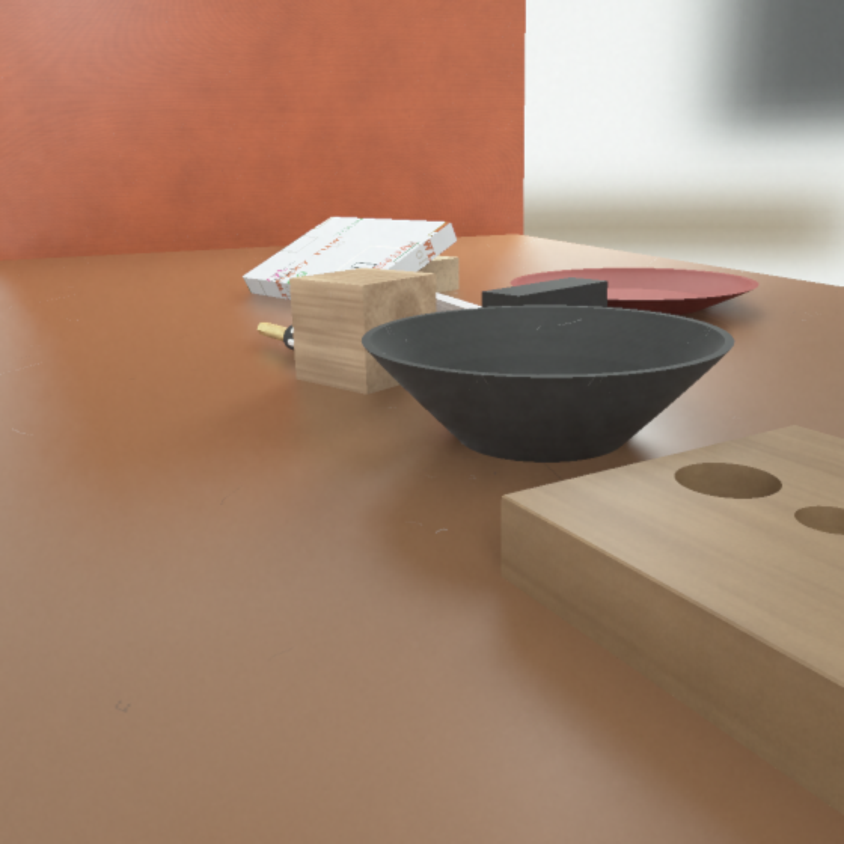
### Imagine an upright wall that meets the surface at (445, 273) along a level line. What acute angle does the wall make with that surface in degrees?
0 degrees.

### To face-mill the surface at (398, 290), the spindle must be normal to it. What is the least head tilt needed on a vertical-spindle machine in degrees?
90 degrees.

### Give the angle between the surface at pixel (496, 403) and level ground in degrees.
48 degrees.

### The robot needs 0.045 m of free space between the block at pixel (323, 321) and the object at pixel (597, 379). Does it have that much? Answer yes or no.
No.

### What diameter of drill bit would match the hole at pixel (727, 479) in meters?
0.026 m.

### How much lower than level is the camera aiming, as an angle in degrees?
17 degrees.

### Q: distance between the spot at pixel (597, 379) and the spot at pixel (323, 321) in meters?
0.181 m.

